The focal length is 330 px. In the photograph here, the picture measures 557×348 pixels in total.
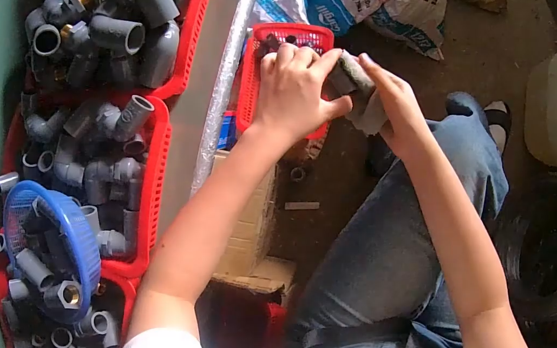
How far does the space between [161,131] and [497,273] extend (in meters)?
0.412

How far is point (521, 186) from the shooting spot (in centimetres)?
97.4

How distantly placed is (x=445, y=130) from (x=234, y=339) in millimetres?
679

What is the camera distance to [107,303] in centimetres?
37.5

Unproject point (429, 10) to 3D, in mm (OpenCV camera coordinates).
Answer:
(459, -506, 847)

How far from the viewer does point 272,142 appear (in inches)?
14.48

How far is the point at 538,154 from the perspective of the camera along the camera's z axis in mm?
956

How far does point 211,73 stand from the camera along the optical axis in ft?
1.303

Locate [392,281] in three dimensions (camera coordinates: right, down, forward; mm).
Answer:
(156, 140, 414)

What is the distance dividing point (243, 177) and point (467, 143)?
285 millimetres

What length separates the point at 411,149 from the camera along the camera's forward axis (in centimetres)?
37.2

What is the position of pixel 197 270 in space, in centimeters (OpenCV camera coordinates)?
(-8.7, 10.4, 34.2)

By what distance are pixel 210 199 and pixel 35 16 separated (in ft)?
1.210

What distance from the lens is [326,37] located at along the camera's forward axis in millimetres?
776

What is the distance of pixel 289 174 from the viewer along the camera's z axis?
3.472ft

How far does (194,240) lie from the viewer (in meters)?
0.337

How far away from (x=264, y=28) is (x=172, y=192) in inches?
22.19
